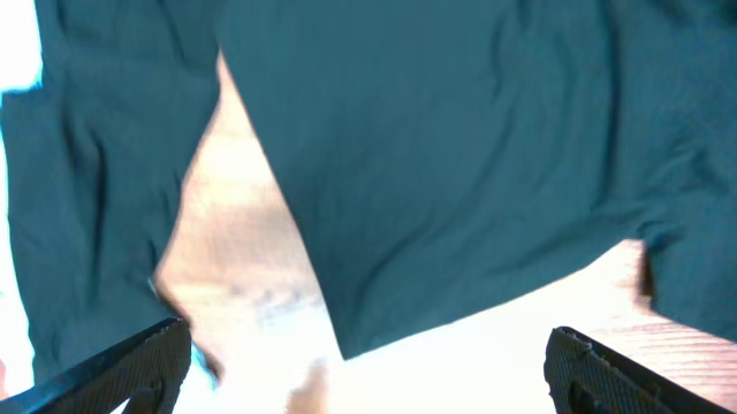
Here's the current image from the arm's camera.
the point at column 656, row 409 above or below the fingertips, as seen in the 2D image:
below
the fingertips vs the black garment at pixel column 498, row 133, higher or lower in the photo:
lower
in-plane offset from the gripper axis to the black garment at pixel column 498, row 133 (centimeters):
13.7 right / 3.2 down
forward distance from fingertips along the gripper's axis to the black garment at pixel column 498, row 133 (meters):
0.322
